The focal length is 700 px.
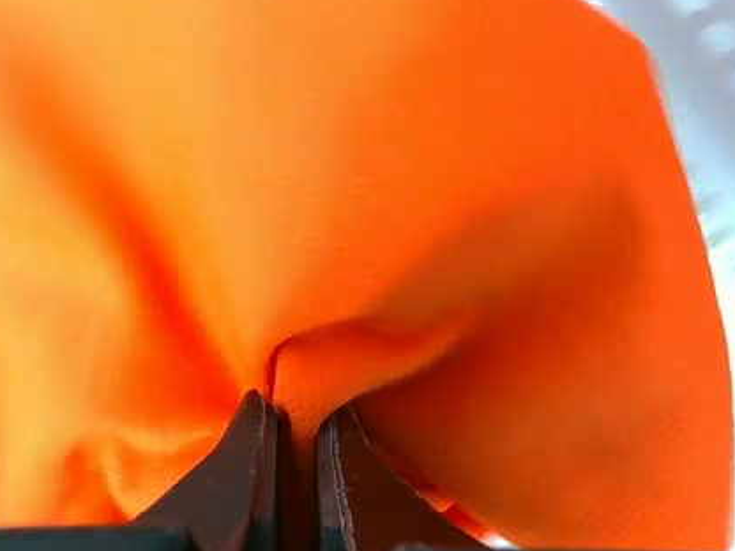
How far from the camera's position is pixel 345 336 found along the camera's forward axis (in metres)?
0.139

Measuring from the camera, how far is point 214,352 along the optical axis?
6.31 inches

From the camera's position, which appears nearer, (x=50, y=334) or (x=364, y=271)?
(x=364, y=271)

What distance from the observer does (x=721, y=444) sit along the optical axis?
0.157 m

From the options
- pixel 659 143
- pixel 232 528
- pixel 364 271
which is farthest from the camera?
pixel 659 143

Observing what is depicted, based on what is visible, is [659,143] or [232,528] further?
[659,143]

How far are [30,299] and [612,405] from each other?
0.145 meters

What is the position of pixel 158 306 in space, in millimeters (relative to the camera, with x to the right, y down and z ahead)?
(-51, 7, 165)

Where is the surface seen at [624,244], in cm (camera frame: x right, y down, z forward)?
(5.4, -0.6, 15.4)

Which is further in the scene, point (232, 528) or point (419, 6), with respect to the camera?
point (419, 6)

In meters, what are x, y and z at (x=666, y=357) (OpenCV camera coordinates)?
(0.064, 0.018, 0.153)

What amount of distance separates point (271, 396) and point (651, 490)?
8.4cm

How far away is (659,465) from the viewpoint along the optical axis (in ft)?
0.495

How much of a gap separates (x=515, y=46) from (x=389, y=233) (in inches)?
1.98

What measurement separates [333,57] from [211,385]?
0.079 metres

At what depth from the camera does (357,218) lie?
0.142m

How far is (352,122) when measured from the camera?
145mm

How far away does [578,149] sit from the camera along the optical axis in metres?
0.154

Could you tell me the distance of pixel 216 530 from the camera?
0.240 ft

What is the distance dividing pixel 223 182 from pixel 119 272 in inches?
1.64

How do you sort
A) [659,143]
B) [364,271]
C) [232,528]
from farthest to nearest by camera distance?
[659,143] → [364,271] → [232,528]

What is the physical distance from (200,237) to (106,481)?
0.241ft

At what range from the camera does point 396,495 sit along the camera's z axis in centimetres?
8.8
